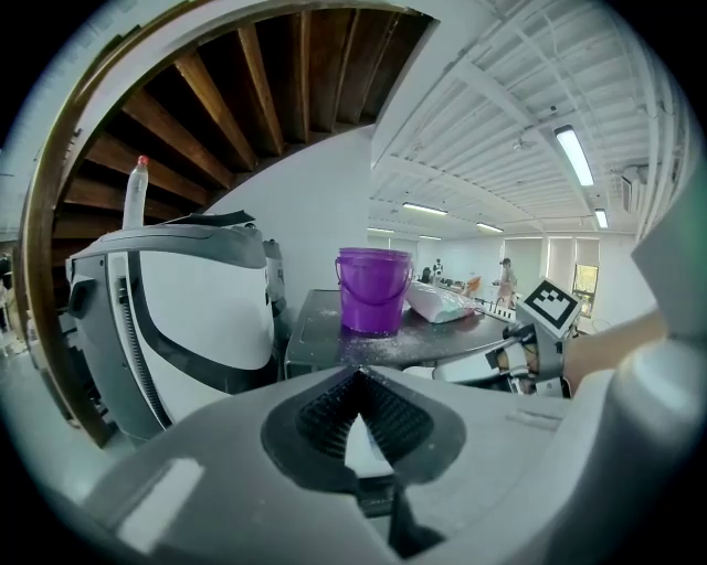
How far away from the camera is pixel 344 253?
323 mm

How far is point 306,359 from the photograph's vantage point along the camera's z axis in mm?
220

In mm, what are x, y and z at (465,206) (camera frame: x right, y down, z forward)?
(2641, -1851, 3341)

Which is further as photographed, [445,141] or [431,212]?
[431,212]

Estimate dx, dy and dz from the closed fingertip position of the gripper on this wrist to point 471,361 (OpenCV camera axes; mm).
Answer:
(119, 31, 41)

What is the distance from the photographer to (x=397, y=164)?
211.4cm

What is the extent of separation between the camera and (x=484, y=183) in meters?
2.249

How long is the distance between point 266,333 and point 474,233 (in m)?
5.421

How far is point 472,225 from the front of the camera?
3.870 m

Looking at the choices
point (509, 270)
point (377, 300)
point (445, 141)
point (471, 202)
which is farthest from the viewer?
point (509, 270)

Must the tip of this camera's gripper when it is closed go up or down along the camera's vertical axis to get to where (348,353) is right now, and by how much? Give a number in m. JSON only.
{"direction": "down", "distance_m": 0.053}

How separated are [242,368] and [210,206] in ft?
5.233

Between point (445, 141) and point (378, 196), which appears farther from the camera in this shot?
point (378, 196)

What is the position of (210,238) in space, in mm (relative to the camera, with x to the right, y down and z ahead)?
(-326, -103, 301)

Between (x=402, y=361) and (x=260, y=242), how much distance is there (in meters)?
0.538

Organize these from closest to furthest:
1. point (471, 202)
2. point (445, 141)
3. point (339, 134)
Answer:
point (339, 134), point (445, 141), point (471, 202)

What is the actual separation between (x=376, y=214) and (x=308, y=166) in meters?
2.874

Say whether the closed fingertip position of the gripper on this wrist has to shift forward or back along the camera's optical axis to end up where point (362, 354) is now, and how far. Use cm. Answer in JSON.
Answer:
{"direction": "forward", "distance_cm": 13.1}

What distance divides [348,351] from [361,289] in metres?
0.115

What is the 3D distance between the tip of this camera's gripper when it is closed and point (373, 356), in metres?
0.138

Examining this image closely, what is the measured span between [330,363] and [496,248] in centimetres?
536.7

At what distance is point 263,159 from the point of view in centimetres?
118.4

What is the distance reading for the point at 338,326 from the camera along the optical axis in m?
0.345

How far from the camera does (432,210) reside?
11.312ft

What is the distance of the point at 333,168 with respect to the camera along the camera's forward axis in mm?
1408

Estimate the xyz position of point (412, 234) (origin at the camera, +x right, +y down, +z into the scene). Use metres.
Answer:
(1.660, -1.433, 4.541)

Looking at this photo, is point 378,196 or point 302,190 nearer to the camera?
point 302,190
